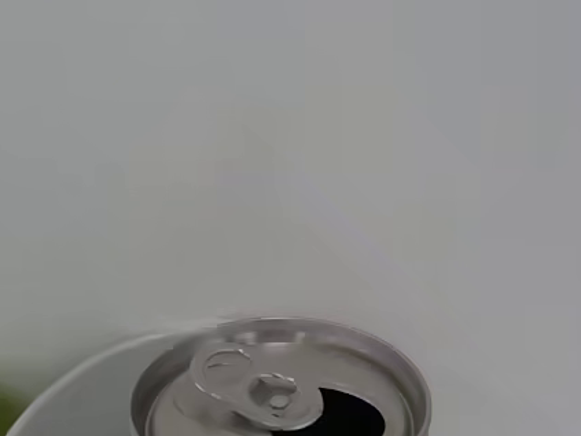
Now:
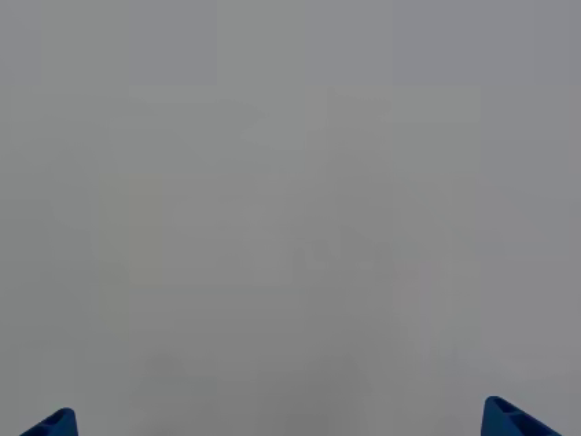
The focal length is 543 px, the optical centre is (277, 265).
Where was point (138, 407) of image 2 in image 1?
[63, 258]
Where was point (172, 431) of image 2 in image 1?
[91, 269]
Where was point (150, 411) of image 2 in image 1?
[72, 259]
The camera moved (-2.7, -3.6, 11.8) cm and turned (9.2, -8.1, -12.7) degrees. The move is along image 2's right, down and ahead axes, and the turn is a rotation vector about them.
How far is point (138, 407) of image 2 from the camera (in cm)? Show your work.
Same point in image 1: (63, 258)
Lens distortion: small
Corrected for the turn = (63, 258) rotated by (-9.2, 8.1, 12.7) degrees = (143, 307)
Parallax in y = 307 − 407 = -100 px
Pixels from centre = 307 − 265 = 42 px
Depth = (focal length × move down − pixels from centre × move ahead) ÷ parallax = (543 × (-3.6) − 42 × 11.8) ÷ (-100) = (-1954.8 − 495.6) ÷ (-100) = -2450.4 ÷ (-100) = 24.5 cm
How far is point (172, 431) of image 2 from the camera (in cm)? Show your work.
Same point in image 1: (91, 269)
Lens distortion: small
Corrected for the turn = (91, 269) rotated by (-9.2, 8.1, 12.7) degrees = (166, 323)
Parallax in y = 323 − 431 = -108 px
Pixels from centre = 323 − 265 = 58 px
Depth = (focal length × move down − pixels from centre × move ahead) ÷ parallax = (543 × (-3.6) − 58 × 11.8) ÷ (-108) = (-1954.8 − 684.4) ÷ (-108) = -2639.2 ÷ (-108) = 24.4 cm
